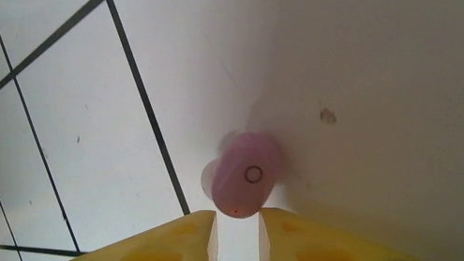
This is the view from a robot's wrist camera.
Find the true width of the tiny lilac earbud. Answer: 1.5cm
Figure out the length of the tiny lilac earbud. Answer: 2.3cm
